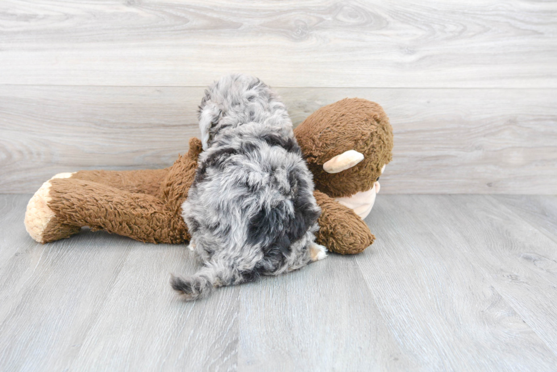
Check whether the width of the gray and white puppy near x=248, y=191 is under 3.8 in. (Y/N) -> N
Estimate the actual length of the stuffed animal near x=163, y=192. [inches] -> End to end, the stuffed animal near x=163, y=192 spans about 21.1 in.
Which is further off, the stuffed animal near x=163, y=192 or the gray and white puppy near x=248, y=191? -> Of the stuffed animal near x=163, y=192 and the gray and white puppy near x=248, y=191, the one with the larger depth is the stuffed animal.
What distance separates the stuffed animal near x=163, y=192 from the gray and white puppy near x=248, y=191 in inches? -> Between the stuffed animal near x=163, y=192 and the gray and white puppy near x=248, y=191, the distance is 7.0 in.
